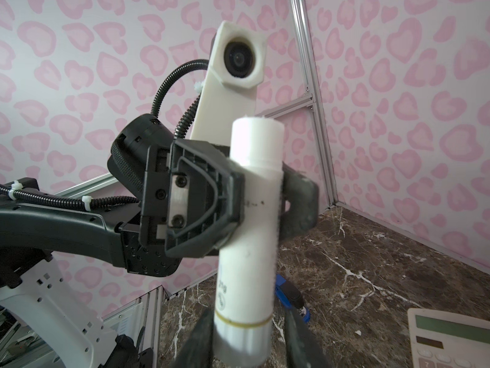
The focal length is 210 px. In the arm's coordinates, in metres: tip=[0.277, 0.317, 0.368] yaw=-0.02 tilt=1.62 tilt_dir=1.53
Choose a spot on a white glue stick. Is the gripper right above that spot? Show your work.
White glue stick: at (247, 272)
Spot straight below the gripper: (246, 302)
Gap right in the image ≈ 0.007 m
Gap up in the image ≈ -0.007 m (as if seen from straight overhead; perspective puts the point's pixel above the landing spot)
Image right, in the arm's axes = (cos(yaw), sin(yaw)) = (cos(-0.02), sin(-0.02)) = (1.000, -0.020)
Image up, in the arm's axes = (-sin(yaw), cos(yaw)) = (0.020, 1.000)
Move = gap right × image right + gap up × image up = 0.007 × (1.000, -0.020) + (-0.007) × (0.020, 1.000) = (0.007, -0.007) m
Target = tip + move = (0.277, 0.317) + (0.007, -0.007) = (0.284, 0.310) m
Length of the move = √(0.007² + (-0.007)²) = 0.010 m
Lined up (within 0.02 m)? 0.010 < 0.02, so yes
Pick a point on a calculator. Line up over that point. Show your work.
Calculator: at (455, 340)
Spot straight below the gripper: (246, 302)
Gap right in the image ≈ 0.233 m
Gap up in the image ≈ 0.134 m (as if seen from straight overhead; perspective puts the point's pixel below the landing spot)
Image right, in the arm's axes = (cos(yaw), sin(yaw)) = (cos(-0.02), sin(-0.02)) = (1.000, -0.020)
Image up, in the arm's axes = (-sin(yaw), cos(yaw)) = (0.020, 1.000)
Move = gap right × image right + gap up × image up = 0.233 × (1.000, -0.020) + 0.134 × (0.020, 1.000) = (0.236, 0.129) m
Target = tip + move = (0.277, 0.317) + (0.236, 0.129) = (0.513, 0.446) m
Length of the move = √(0.236² + 0.129²) = 0.269 m
Lined up to begin with (within 0.02 m)? 0.269 ≥ 0.02, so no
